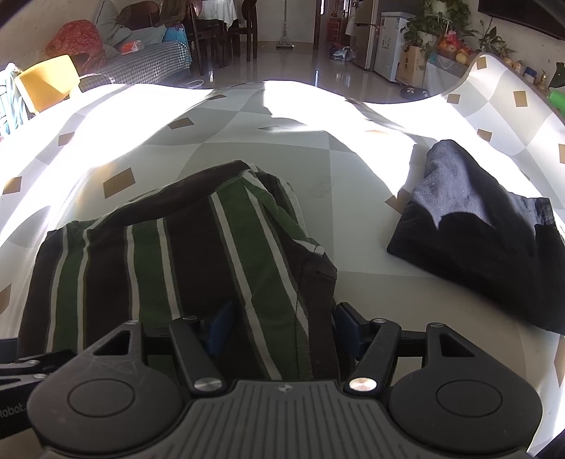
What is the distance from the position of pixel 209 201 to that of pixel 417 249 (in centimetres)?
17.1

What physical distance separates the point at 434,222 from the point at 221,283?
19.3 centimetres

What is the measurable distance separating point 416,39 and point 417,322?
7.578 feet

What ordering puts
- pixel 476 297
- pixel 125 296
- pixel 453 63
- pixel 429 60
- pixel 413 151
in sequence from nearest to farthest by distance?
pixel 125 296 < pixel 476 297 < pixel 413 151 < pixel 453 63 < pixel 429 60

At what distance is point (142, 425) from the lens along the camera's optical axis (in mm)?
39

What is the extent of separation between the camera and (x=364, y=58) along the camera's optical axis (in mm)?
2285

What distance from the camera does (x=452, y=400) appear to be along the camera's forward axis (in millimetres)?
45

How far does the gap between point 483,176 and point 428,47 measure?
6.586ft

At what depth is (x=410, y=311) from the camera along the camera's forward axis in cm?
17.3

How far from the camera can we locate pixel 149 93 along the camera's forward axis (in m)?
0.640

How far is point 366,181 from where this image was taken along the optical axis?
282 mm

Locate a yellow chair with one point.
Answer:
[46, 81]

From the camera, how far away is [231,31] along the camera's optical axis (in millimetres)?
1995

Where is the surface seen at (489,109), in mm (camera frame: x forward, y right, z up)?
(476, 558, 369)

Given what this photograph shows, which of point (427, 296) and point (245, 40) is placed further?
point (245, 40)

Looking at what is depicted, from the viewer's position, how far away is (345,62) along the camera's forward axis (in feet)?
8.992

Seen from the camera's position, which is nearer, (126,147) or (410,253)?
(410,253)

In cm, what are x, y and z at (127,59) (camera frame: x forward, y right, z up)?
(94.5, -83.2, 98.8)
